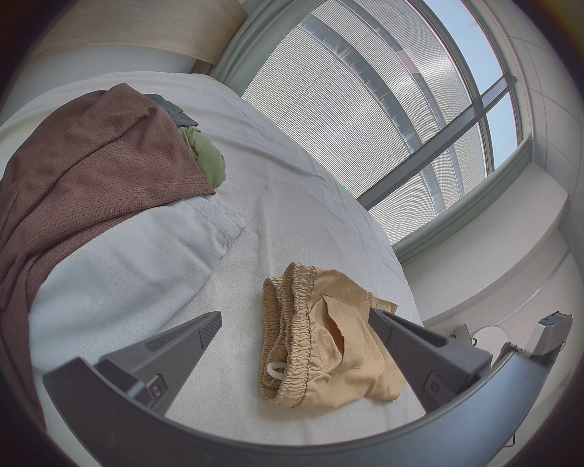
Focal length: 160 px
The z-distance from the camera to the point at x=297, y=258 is 11 in.
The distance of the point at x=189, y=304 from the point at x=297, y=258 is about 8 in.
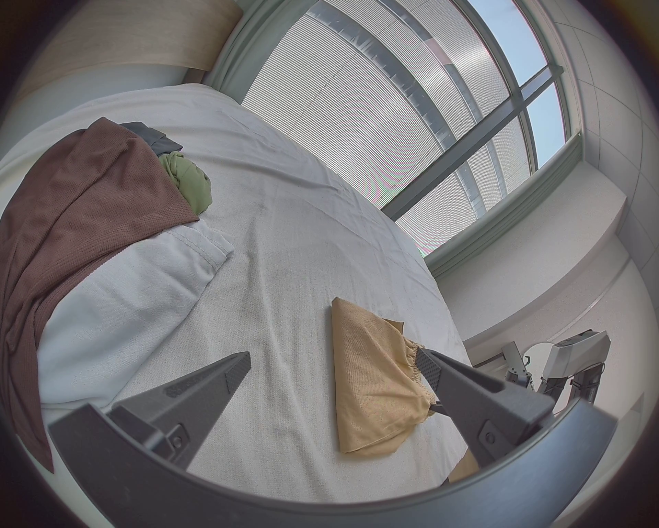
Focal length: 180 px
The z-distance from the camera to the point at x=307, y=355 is 9 in.
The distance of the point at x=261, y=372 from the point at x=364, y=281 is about 13 in.
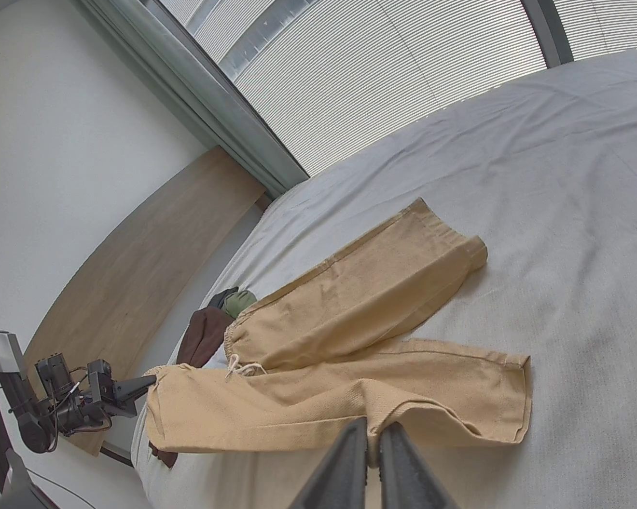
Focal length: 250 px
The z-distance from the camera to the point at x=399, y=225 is 17 in.
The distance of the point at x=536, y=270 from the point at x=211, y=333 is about 26 in.
